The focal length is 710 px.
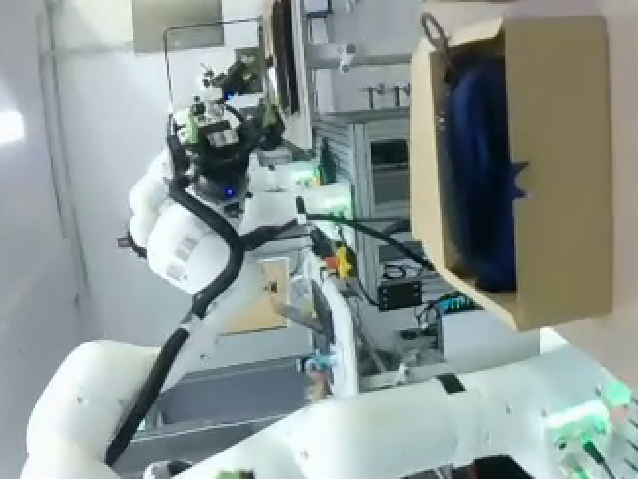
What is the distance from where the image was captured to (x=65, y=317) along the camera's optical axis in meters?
4.974

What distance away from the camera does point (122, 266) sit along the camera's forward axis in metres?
5.453

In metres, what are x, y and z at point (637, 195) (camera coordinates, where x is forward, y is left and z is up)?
(0.486, -0.234, 0.036)

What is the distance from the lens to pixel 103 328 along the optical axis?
5.545 metres

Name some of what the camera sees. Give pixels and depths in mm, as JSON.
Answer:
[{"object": "navy pouch", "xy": [483, 171], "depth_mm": 611}, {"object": "open box", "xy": [572, 163], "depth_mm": 510}]

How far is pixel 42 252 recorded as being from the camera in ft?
14.899

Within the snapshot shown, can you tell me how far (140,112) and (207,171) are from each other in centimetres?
444.1

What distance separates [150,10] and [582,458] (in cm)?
479.2

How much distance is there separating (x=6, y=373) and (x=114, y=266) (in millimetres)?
1904

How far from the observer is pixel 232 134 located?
3.043ft

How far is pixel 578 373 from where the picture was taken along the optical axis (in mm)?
823

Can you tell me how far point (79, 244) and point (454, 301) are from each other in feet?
11.886

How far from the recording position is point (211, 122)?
945 mm

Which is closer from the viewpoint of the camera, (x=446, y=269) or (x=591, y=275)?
(x=591, y=275)

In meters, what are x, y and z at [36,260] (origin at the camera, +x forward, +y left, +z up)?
(4.370, 1.846, -0.109)

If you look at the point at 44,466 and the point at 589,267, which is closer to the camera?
the point at 589,267

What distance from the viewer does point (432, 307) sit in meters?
2.646

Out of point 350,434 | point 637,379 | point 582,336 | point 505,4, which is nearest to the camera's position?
point 637,379
